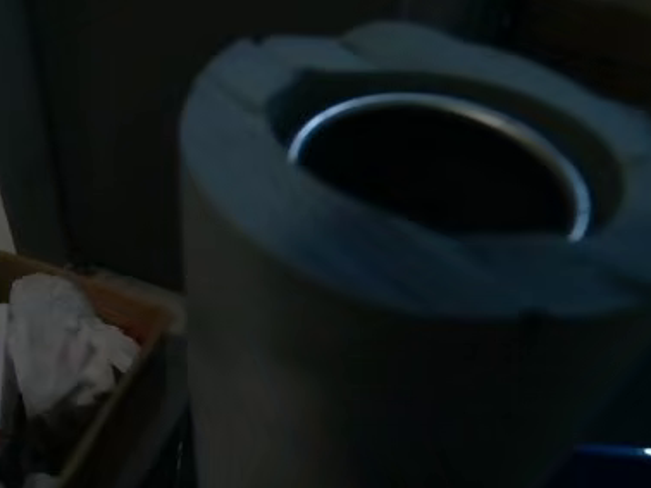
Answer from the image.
1. how far away is the surface at (59, 175) from the camera in this shot
107.8 centimetres.
2. Quick one: depth of the surface at (28, 231)?
106.4 centimetres.
3. If I'm looking through this camera, how far away is the surface at (12, 104)?
93.4 centimetres.
4. What depth would a depth sensor at the camera report for the surface at (66, 283)?
93.9 centimetres.
5. Say the depth of the surface at (130, 338).
95.4 centimetres.
6. In this picture, how far from the camera is the surface at (269, 342)?
4.5 centimetres.
7. How far does the camera sit from the surface at (443, 273)?
4.2 centimetres.
8. Measure how far the surface at (59, 175) and the surface at (269, 342) are from each other.
111.9 centimetres.
